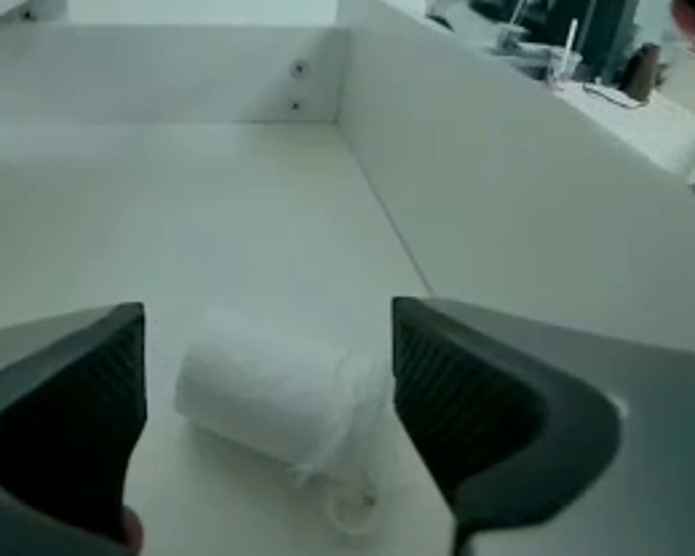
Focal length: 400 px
[INFO] dist the drawer @ (129, 215) to point (38, 28): 15 cm
[INFO] roll (x, y): (265, 391)
[INFO] point (501, 284) compared to point (351, 177), nearer: Point (501, 284)
[INFO] point (110, 257)/point (568, 161) closer to camera: Point (568, 161)
